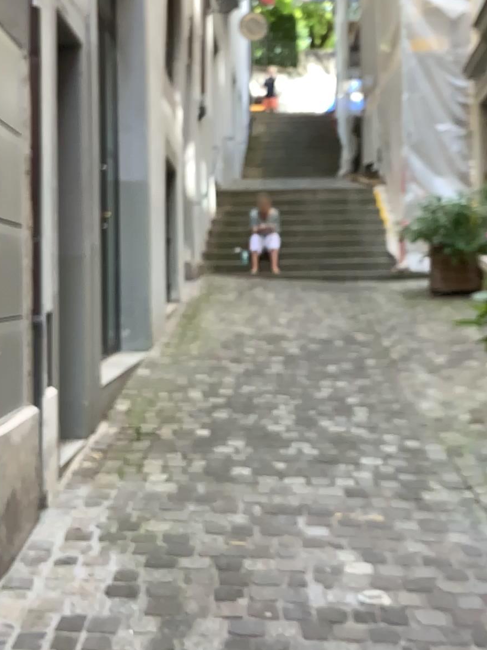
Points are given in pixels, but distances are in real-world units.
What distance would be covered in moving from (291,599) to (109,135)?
2.90 m

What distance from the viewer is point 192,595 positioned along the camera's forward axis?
8.88 feet

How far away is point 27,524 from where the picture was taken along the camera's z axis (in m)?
3.12

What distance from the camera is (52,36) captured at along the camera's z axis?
346 centimetres

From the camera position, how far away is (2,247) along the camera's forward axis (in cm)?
295

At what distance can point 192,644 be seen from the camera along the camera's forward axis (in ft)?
7.97

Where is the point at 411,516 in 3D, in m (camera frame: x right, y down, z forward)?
(0.63, 0.72, 3.40)

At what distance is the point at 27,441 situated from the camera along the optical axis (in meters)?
3.17

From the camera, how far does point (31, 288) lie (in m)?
3.29

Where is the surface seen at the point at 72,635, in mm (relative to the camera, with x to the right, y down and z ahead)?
(-455, 827, 2461)

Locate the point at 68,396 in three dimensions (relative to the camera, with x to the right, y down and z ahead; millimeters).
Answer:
(-782, 316, 4042)

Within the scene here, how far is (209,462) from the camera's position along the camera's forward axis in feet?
13.2

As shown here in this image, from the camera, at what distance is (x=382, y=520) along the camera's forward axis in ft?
11.0
